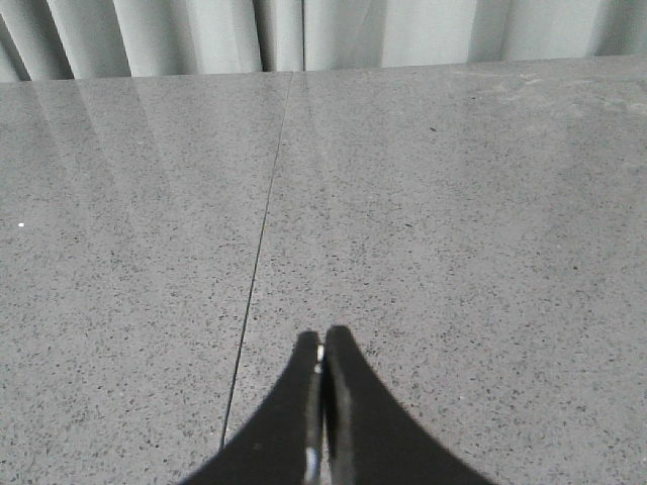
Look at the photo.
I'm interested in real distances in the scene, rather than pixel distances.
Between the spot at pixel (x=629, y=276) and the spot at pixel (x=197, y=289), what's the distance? About 30.8 cm.
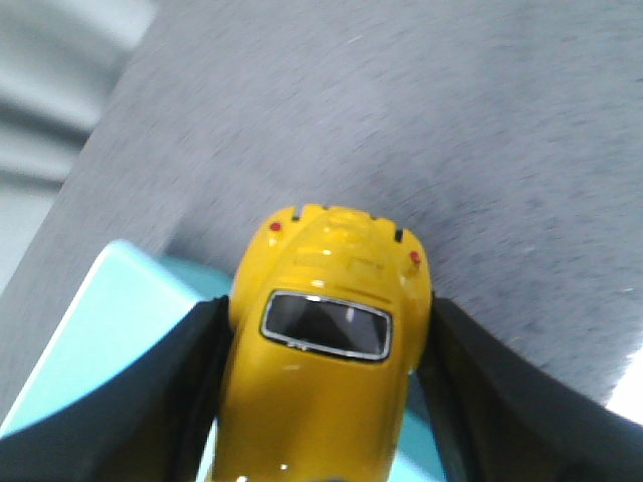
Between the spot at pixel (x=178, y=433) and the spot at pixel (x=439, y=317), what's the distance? About 5.7 cm.
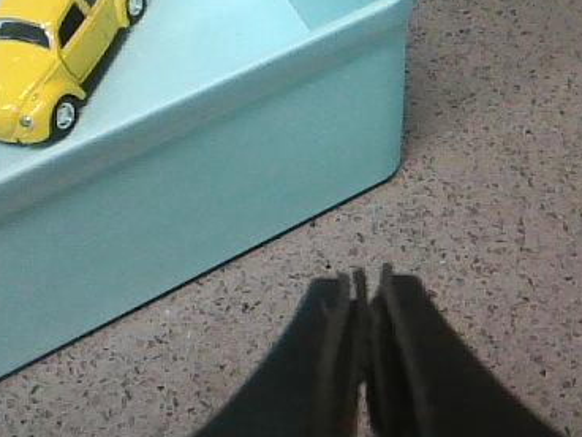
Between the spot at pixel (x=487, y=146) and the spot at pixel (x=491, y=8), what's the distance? About 7.7 cm.
